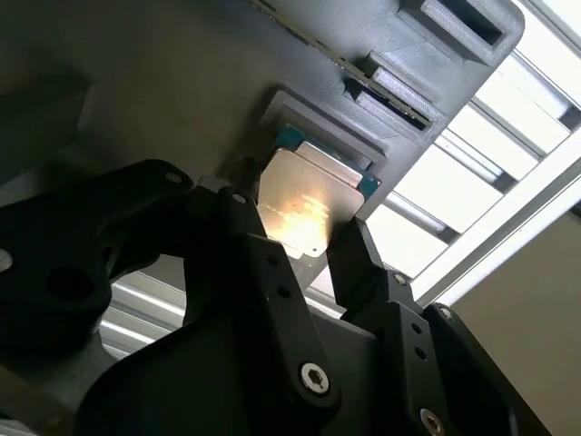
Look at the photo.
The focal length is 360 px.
1. What's the distance from my viewpoint to the cpu seen at 305,204 (millimetres)? Roughly is fine.
146 mm
2. Please tell me the depth of the spot at 399,324 as seen from the camera. (Unit: millimetres) Roughly is fine.
91 mm
3. Tell me the distance between the camera and the spot at 104,256. (Unit: millimetres) Roughly is fine.
84 mm
4. The spot at 300,316 — depth (millimetres)? Roughly is fine.
74 mm
5. From this vantage point, how far off is the spot at 486,267 (millimetres)? Roughly is fine.
214 mm
6. distance camera the spot at 262,54
(Unit: millimetres) Roughly is fine.
148 mm
7. Find the depth of the spot at 490,160. (Unit: millimetres) Roughly is fine.
181 mm
